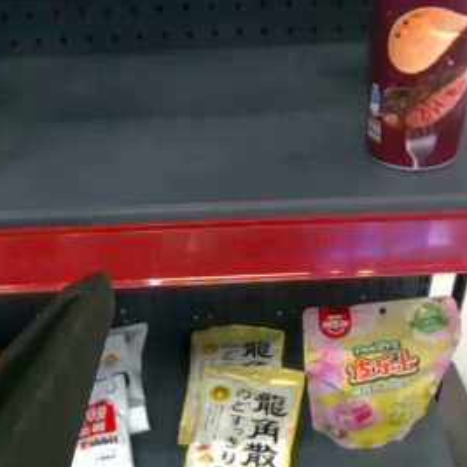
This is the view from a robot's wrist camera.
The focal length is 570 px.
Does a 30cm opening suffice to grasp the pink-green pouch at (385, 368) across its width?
Yes

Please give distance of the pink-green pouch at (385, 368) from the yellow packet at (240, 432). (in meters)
0.204m

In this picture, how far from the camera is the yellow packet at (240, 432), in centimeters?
I'd estimate 73.1cm.

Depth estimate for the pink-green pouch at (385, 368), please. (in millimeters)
676mm from the camera.

